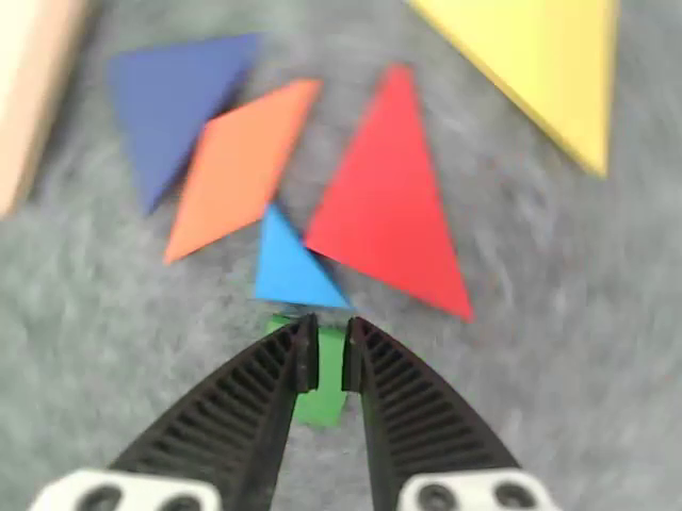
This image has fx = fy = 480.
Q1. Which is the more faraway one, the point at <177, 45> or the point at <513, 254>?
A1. the point at <513, 254>

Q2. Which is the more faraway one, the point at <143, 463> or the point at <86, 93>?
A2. the point at <86, 93>

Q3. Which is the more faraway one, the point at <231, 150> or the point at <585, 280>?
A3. the point at <585, 280>

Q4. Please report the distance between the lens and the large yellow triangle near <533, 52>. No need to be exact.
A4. about 17 cm

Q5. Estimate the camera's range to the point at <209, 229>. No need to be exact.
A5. about 17 cm

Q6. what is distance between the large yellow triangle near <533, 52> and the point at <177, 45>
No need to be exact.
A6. about 12 cm

